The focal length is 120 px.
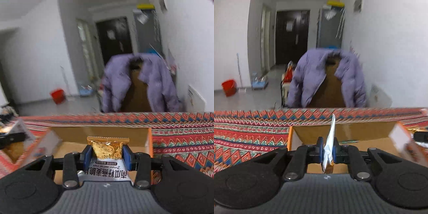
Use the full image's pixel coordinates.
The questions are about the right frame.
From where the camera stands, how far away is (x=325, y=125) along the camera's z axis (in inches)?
12.23

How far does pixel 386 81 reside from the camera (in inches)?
43.79

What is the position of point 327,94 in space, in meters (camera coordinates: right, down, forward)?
(0.056, -0.113, 1.102)

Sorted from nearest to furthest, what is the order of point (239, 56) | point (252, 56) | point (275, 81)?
point (239, 56) < point (252, 56) < point (275, 81)

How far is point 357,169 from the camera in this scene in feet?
0.208

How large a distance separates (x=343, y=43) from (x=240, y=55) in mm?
2211

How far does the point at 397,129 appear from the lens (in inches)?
13.12

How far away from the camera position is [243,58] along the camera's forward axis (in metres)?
1.997

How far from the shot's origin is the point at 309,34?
12.561 feet

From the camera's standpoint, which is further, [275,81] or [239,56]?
[275,81]

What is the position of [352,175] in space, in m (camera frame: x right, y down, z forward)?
(0.017, 0.037, 0.058)

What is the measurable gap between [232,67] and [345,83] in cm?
241.5

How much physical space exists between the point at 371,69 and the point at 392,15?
0.749 metres

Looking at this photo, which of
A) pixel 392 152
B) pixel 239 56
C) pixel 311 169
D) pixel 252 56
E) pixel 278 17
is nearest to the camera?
pixel 311 169

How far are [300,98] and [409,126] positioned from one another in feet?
3.200

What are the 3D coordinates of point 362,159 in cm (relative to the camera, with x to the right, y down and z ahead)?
(2.7, 3.6, 7.5)

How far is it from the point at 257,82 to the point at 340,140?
2558 mm

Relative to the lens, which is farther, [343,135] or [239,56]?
[239,56]

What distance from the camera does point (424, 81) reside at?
24.84 inches

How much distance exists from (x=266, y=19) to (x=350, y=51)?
2.818 metres

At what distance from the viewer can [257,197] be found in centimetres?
3.7

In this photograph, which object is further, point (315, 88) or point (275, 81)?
point (275, 81)

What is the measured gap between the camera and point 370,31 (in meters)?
1.302
